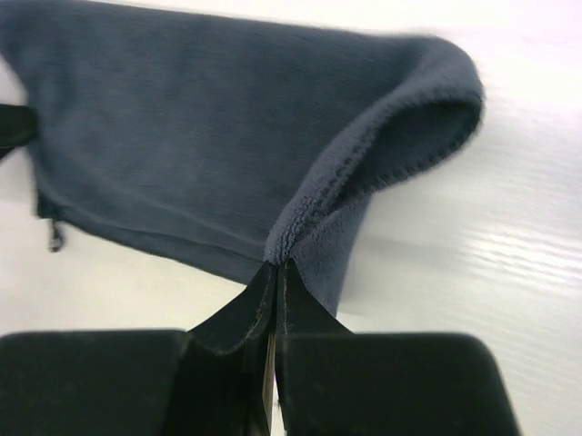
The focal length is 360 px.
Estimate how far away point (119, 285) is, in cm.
26.4
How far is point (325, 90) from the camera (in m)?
0.17
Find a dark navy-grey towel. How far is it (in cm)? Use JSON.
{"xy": [216, 144], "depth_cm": 19.3}
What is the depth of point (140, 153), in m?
0.21
